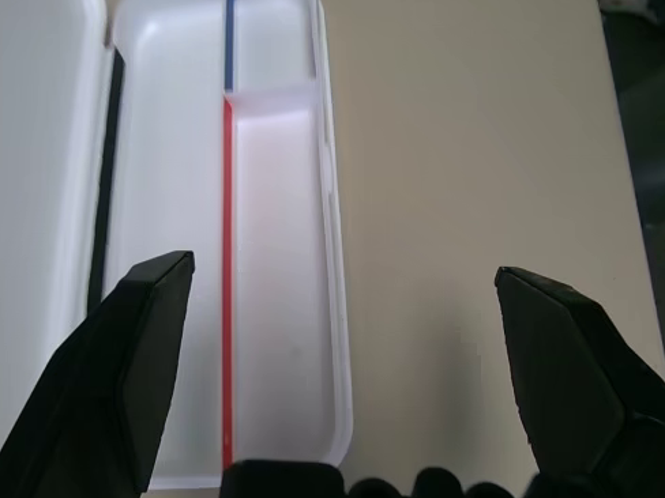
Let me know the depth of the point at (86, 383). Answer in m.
Close to 0.076 meters.
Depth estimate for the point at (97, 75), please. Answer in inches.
Maybe 8.2 inches.
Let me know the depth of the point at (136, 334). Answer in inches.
It's roughly 3.4 inches from the lens.
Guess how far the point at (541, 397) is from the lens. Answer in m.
I'd say 0.100 meters.
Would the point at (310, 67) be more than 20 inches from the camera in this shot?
no
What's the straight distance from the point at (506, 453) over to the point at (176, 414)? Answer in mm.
Just about 100 millimeters.
